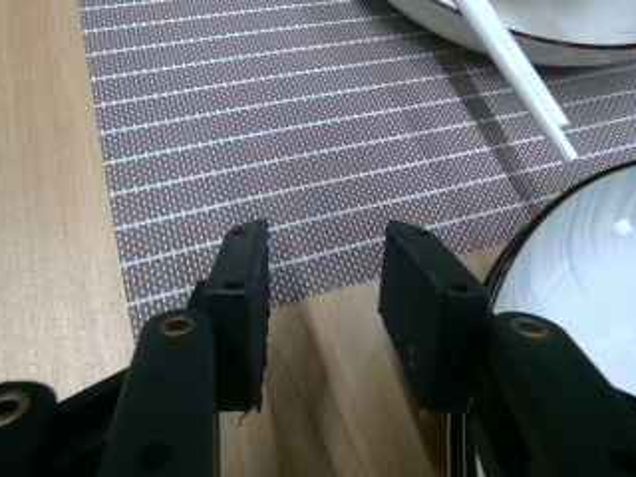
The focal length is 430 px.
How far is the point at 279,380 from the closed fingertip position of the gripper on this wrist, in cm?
3.8

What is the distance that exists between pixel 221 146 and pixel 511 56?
3.89 inches

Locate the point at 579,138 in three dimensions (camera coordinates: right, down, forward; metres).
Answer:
(0.107, -0.041, 0.185)

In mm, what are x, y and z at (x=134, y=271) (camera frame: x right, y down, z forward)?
(-56, 10, 128)

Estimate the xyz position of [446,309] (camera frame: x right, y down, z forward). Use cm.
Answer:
(2.1, 1.2, 7.4)

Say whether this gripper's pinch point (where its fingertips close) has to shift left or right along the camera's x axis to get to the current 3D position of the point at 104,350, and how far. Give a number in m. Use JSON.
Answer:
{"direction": "left", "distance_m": 0.060}

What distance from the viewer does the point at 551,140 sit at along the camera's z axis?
0.133 metres

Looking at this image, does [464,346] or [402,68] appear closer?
[464,346]

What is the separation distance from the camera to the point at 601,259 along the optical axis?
0.439 ft

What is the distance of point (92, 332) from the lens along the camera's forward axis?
0.119 meters

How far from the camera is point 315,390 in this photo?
0.408 ft

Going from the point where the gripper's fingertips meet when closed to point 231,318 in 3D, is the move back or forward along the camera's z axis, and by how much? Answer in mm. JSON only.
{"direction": "back", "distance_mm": 40}

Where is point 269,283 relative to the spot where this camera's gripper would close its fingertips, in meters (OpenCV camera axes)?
(-0.014, 0.007, 0.016)

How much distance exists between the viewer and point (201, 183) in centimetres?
14.5

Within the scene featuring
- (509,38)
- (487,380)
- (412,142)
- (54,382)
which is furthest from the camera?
(412,142)

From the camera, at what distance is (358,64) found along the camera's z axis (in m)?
0.181

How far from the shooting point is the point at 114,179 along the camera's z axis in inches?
5.49

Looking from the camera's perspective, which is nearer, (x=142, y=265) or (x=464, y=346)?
(x=464, y=346)

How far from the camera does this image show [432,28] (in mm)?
171

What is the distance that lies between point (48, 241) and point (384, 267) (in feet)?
0.335

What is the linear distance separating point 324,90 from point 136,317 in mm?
110

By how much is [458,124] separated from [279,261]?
0.094 meters

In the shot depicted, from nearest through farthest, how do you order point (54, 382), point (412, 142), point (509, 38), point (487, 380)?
point (487, 380), point (54, 382), point (509, 38), point (412, 142)

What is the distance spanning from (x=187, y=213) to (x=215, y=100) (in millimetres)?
49

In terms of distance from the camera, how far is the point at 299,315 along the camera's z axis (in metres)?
0.133
